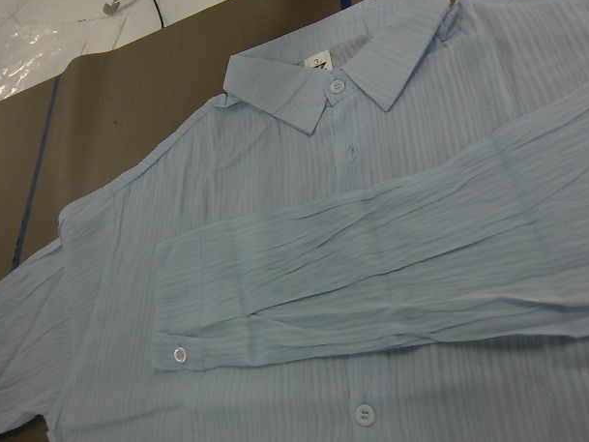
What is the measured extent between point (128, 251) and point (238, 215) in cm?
12.2

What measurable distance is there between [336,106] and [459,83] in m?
0.10

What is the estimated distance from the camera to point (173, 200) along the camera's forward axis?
423 millimetres

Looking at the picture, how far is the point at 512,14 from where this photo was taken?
0.34 m

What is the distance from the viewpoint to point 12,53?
0.90 meters

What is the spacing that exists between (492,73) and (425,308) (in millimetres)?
181

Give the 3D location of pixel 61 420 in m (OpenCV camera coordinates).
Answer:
(-0.201, 0.172, 0.387)

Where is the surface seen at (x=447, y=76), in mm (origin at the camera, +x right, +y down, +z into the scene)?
(118, -111, 343)

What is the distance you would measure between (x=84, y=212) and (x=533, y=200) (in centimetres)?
41.4

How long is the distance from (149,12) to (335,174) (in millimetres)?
572

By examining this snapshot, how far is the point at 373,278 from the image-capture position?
311 mm

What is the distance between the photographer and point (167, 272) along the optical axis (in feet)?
1.29

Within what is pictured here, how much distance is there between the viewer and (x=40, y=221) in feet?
1.65

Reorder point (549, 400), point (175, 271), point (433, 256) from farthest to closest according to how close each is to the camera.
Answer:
point (175, 271) → point (433, 256) → point (549, 400)

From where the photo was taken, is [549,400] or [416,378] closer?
[549,400]

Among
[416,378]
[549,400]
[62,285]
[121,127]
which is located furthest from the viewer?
[121,127]

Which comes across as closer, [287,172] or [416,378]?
[416,378]

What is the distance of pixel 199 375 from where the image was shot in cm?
34.4

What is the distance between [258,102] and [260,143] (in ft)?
0.14

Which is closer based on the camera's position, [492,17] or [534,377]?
[534,377]

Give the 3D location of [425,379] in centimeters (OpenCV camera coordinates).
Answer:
(8.0, 9.7, 27.2)

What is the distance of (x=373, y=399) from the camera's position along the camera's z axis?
28.2cm

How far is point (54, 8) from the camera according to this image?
0.89 m
